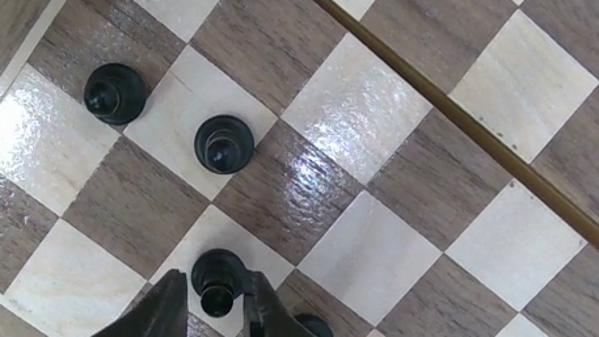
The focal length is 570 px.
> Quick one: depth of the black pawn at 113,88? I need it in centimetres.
12.9 cm.
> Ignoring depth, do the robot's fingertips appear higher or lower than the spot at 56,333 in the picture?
Higher.
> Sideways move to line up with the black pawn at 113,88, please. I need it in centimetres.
2.2 cm to the left.
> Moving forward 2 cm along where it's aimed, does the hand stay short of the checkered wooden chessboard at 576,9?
Yep.
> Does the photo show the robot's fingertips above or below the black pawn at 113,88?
Below.
